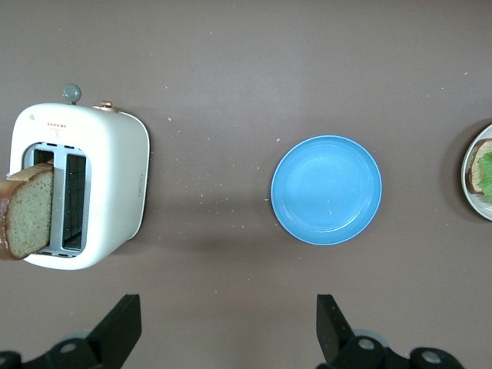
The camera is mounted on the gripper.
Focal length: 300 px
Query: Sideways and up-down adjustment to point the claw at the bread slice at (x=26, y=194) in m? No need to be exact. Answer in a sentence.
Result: Before approaching the bread slice at (x=26, y=194), the arm must first move 0.25 m left and 0.04 m up.
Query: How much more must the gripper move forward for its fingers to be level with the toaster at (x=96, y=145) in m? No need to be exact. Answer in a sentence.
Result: The gripper's remaining advance to be level with the toaster is 0.22 m.
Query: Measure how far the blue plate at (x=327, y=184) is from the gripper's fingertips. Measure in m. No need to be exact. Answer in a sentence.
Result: The distance separating the blue plate from the fingertips is 0.42 m.
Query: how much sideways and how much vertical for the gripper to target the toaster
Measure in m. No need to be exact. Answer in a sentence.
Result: Aligning the claw with the toaster in the tool frame takes 0.18 m left and 0.10 m up.
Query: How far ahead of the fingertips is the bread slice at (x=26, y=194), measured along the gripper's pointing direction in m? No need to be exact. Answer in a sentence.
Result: Projected onto the approach axis, the distance from the fingertips to the bread slice at (x=26, y=194) comes to 0.18 m.
